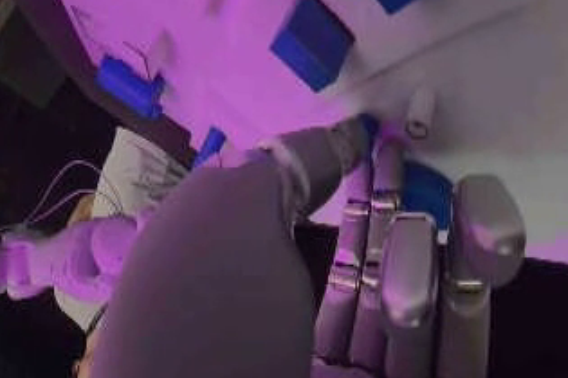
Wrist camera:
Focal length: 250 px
[request] What's the blue block at x=312, y=40's width?
[reply] 0.021 m
